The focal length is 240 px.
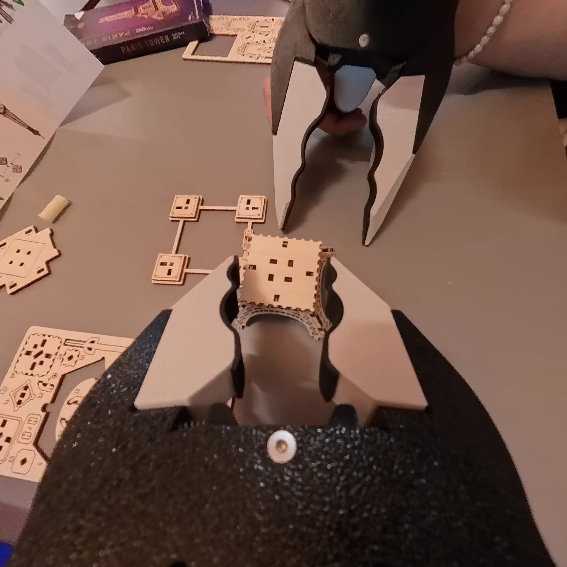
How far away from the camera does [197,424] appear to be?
0.07 metres

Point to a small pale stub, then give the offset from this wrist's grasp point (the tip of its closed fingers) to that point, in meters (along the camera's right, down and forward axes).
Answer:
(53, 208), offset (-0.207, -0.054, 0.062)

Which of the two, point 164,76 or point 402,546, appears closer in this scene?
point 402,546

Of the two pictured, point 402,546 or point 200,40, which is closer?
point 402,546

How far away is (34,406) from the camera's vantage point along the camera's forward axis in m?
0.16

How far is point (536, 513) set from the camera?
0.13 metres

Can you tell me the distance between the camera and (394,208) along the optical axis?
19.8 centimetres

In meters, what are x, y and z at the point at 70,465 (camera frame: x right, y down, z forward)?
(-0.045, 0.038, 0.050)

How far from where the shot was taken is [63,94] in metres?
0.25

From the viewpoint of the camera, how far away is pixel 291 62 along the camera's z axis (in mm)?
144

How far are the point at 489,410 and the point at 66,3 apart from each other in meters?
0.71

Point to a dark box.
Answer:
(138, 33)

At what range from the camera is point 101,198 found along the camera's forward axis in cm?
22.4

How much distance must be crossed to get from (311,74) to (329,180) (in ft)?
0.26

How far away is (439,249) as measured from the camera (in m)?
0.18

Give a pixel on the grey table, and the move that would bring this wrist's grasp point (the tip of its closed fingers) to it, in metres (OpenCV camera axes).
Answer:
[460,306], offset (0.124, 0.031, 0.014)

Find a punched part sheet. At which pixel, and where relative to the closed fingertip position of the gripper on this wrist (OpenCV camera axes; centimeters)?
(37,399), offset (-16.8, 9.3, 1.0)

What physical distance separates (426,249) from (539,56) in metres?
0.22

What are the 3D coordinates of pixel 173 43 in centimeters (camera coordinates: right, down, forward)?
(-13.6, -29.7, 29.4)

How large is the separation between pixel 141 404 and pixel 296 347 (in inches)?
4.51

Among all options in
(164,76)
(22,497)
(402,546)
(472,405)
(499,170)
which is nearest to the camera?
(402,546)
